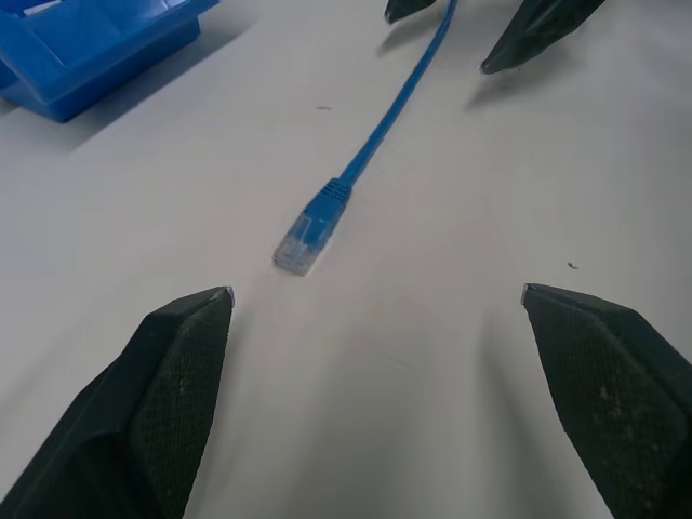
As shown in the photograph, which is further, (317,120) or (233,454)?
(317,120)

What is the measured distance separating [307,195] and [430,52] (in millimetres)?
120

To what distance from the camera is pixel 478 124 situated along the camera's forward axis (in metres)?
0.186

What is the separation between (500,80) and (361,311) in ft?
0.478

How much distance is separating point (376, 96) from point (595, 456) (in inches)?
6.78

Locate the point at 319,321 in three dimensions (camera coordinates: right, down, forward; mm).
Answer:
(-8, 18, 129)

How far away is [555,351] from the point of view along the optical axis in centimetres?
8.7

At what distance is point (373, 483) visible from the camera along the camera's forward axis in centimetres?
10.2

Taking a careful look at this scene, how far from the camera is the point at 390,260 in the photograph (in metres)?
0.143

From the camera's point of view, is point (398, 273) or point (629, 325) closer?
point (629, 325)

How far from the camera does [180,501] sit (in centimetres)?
6.9

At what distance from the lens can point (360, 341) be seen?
0.411 feet

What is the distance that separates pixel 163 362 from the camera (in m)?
0.066

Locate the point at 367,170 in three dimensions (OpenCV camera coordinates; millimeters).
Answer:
(8, -36, 170)

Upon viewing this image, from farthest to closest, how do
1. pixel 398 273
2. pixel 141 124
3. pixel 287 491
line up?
pixel 141 124 → pixel 398 273 → pixel 287 491

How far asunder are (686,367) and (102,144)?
0.214 m

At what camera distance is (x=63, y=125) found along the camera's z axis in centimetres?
19.7

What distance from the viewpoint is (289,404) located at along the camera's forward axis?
0.113 m

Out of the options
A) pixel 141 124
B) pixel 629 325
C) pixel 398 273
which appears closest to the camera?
pixel 629 325

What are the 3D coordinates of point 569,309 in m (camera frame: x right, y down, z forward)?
(0.043, 0.010, 0.082)

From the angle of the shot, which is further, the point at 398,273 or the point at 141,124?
the point at 141,124

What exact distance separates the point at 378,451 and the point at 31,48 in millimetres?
196
